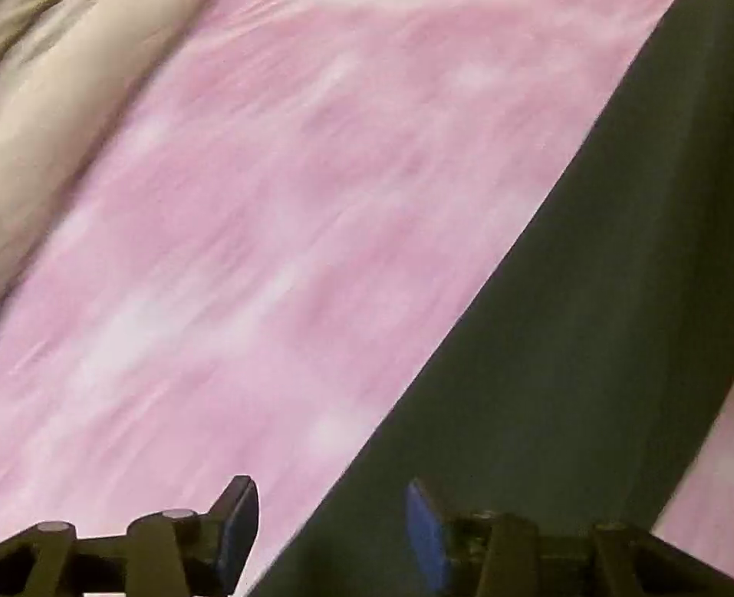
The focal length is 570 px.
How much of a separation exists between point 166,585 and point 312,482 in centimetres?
18.9

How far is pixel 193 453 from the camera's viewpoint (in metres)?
0.281

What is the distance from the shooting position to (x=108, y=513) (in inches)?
10.95

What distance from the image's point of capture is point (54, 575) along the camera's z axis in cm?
7.0

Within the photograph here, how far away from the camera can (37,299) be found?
0.359 meters

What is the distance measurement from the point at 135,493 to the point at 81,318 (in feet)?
0.416

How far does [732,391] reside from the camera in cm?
22.0

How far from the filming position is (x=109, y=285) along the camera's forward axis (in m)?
0.346

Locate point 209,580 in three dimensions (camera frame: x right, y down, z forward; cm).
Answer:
(-3.0, 5.2, 9.6)

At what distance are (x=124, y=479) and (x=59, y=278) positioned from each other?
16.0cm

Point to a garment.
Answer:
(613,337)

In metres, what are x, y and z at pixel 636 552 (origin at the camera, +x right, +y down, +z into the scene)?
(0.046, 0.041, 0.083)

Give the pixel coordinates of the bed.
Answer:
(268, 206)

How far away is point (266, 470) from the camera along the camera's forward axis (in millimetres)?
267

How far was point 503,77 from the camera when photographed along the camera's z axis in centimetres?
33.5
